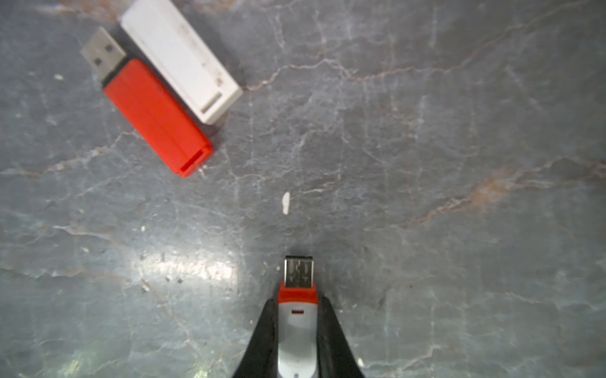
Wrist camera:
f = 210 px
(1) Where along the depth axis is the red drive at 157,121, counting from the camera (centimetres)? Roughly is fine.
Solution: 8cm.
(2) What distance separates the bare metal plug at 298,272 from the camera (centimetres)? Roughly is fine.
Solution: 9cm.
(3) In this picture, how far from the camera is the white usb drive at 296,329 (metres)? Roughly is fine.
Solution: 0.09m.
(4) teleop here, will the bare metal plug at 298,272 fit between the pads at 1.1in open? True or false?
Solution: True.
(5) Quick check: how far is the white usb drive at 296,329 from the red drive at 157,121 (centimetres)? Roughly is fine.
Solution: 9cm.
